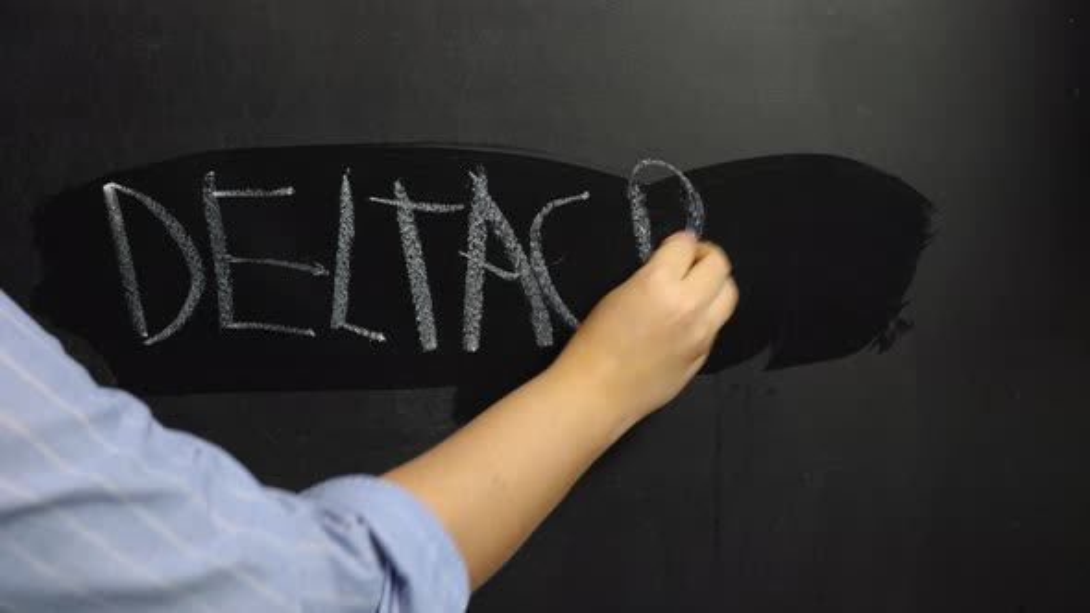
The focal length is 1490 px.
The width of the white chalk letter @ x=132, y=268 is 5.3 centimeters.
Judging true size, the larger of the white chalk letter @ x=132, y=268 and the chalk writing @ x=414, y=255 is the chalk writing.
